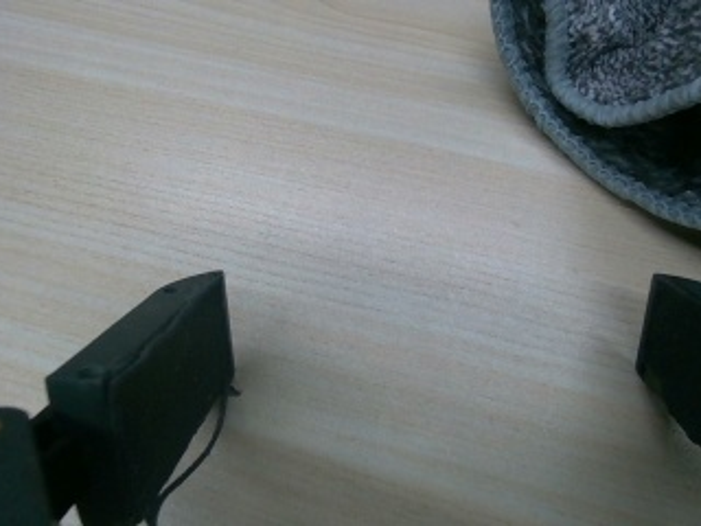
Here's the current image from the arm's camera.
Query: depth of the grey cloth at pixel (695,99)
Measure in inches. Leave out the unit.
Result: 3.4
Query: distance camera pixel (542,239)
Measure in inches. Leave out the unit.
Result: 4.4
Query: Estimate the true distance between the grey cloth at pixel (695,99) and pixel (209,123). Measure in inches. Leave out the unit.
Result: 4.7
